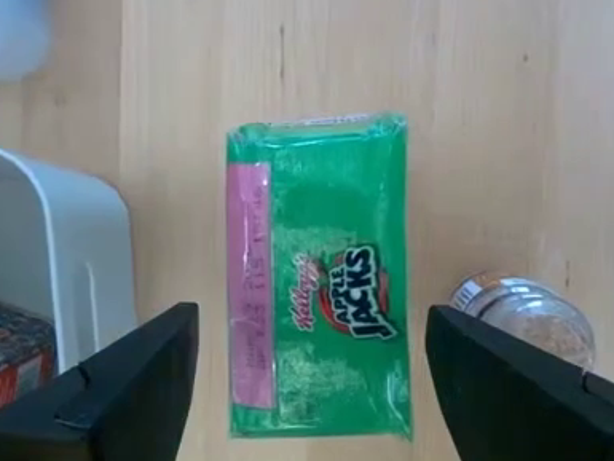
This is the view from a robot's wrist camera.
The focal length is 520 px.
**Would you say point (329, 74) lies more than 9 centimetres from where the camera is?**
yes

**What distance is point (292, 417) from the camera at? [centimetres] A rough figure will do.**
Estimated at 11 centimetres.

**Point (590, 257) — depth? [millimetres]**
It's roughly 228 millimetres from the lens.

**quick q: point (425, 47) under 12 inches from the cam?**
yes

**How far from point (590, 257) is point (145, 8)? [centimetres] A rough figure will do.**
Straight line: 22 centimetres.

